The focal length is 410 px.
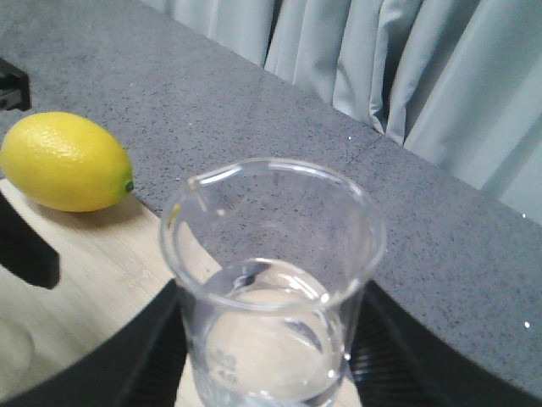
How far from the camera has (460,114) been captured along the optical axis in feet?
1.562

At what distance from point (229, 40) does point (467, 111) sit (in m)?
0.349

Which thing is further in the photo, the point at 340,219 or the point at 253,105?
the point at 253,105

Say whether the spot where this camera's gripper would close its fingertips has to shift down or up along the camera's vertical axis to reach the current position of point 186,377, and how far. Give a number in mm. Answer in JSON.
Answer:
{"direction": "down", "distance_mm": 70}

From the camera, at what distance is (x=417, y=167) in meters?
0.499

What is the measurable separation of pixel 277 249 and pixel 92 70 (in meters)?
0.451

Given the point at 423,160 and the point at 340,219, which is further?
the point at 423,160

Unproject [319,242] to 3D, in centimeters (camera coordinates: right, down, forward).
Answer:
(1.2, 1.3, 11.2)

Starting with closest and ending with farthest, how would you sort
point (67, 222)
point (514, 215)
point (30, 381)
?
point (30, 381), point (67, 222), point (514, 215)

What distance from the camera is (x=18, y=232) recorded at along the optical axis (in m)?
0.129

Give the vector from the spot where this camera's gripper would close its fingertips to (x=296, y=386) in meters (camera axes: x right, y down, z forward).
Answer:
(0.005, 0.015, -0.015)

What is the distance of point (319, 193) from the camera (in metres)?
0.102

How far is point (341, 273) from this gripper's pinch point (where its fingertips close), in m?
0.021

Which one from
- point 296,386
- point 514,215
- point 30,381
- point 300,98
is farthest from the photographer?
point 300,98

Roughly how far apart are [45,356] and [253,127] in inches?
12.61

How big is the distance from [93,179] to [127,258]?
57 mm

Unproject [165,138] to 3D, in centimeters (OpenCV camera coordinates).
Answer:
(-11.0, -5.7, 42.1)

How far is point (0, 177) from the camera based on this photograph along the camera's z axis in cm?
31.2

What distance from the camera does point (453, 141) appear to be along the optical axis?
498mm

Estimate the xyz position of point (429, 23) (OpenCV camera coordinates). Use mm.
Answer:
(163, -179, 437)

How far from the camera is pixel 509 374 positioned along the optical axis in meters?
0.309

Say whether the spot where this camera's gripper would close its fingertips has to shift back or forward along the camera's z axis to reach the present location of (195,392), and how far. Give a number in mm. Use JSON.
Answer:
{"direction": "forward", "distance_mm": 111}

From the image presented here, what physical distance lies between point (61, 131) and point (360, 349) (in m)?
0.238

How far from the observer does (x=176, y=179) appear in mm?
378

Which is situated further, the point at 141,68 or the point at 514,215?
the point at 141,68

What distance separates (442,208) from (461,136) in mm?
102

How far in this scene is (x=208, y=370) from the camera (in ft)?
0.354
